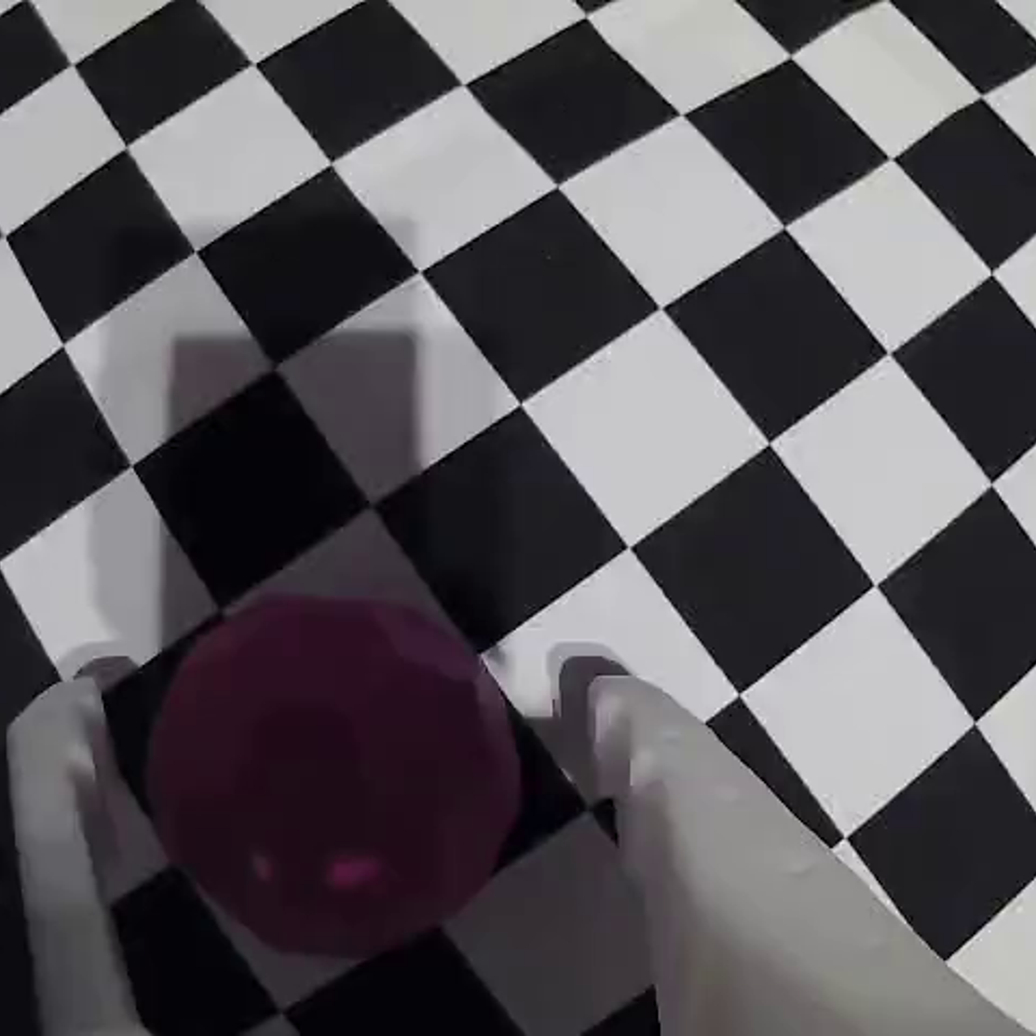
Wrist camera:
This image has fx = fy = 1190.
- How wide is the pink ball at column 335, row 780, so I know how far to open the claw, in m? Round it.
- Roughly 0.03 m.
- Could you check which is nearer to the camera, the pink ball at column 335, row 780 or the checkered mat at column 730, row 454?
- Closer: the pink ball
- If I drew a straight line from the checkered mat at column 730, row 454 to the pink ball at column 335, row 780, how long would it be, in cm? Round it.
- Roughly 6 cm in a straight line.
